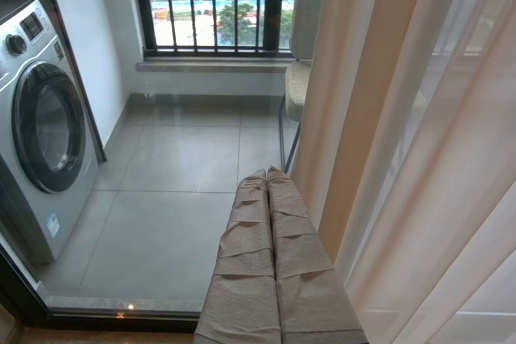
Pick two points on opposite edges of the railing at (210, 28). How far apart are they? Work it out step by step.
Real size ≈ 74.8 cm
Edges: (142, 28), (279, 28)
Size in pixels = 279 - 142 = 137 px
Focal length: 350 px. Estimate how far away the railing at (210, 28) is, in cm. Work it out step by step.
Distance from the camera = focal length × real size / size in pixels = 350 × 74.8 / 137 = 191.1 cm
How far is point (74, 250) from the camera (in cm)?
141.9
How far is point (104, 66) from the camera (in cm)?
173.0
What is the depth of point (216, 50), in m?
1.990
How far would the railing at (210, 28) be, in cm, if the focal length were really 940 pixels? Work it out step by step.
Distance from the camera = focal length × real size / size in pixels = 940 × 74.8 / 137 = 513.2 cm
